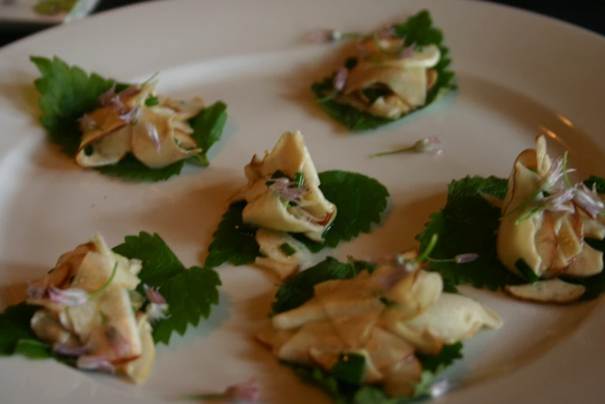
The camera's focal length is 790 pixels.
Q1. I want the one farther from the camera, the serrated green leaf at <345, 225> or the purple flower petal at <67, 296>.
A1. The serrated green leaf.

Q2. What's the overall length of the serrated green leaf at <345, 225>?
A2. About 5.1 centimetres.

